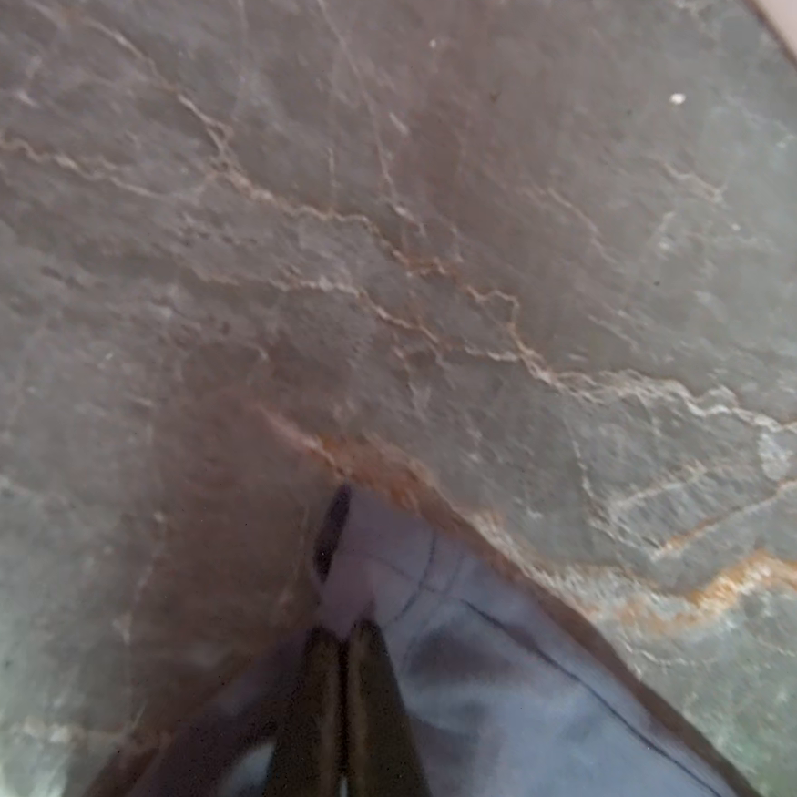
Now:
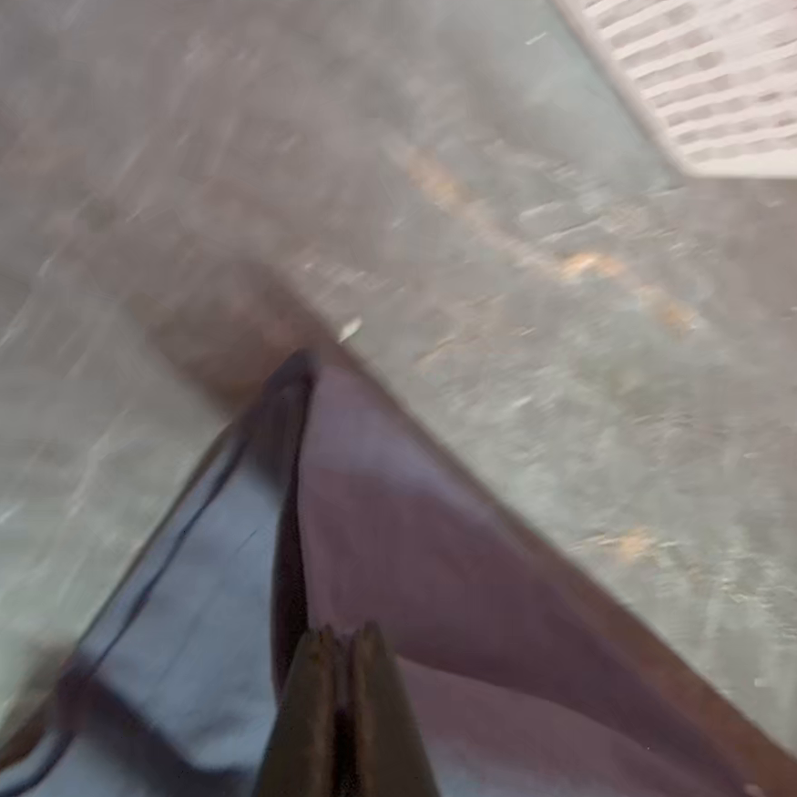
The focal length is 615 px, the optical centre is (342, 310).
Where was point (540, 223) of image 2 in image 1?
[650, 523]
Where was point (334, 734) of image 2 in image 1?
on the gripper
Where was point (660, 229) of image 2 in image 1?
out of view
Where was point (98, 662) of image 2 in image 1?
out of view
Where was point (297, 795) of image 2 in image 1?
on the gripper
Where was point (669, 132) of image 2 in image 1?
out of view
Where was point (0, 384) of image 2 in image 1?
out of view
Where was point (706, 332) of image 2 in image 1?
out of view
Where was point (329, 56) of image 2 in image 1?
[126, 250]
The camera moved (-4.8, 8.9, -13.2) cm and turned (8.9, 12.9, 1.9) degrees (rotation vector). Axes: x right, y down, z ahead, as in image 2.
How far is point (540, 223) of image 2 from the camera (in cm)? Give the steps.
Match in image 1: (650, 523)
Lens distortion: small, but non-square pixels can throw off triangulation
Depth by eye ≈ 25.3 cm
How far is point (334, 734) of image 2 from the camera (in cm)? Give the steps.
Match in image 1: it moves with the camera, so can't triangulate
Depth by eye ≈ 7.6 cm
